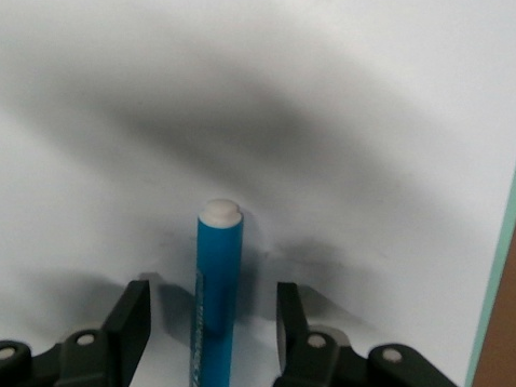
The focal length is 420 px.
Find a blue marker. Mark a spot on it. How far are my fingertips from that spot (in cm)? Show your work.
Where the fingertips would meet: pixel (215, 306), depth ≈ 16.4 cm
Blue marker: pixel (220, 222), depth ≈ 15.0 cm
Ahead = object depth − fingertip depth = 15.0 − 16.4 = -1.4 cm
Right of the fingertips ≈ 0.3 cm
Down from the fingertips ≈ -3.6 cm
Straight-line distance = √(ahead² + right² + down²) = √((-1.4)² + 0.3² + (-3.6)²) = 3.9 cm
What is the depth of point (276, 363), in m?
0.174
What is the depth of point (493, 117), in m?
0.149
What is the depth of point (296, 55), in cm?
14.4
